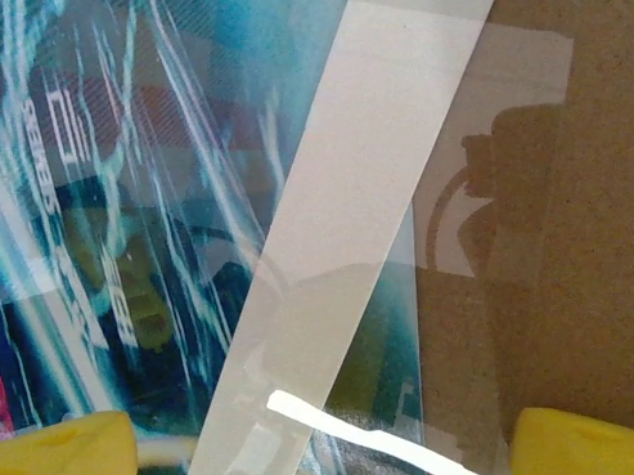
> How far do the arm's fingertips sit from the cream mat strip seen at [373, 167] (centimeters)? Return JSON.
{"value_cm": 5.1}
